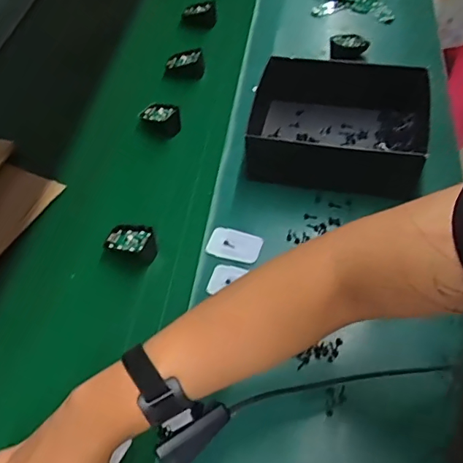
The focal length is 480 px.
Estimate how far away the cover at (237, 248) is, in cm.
62.8
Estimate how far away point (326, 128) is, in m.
0.65
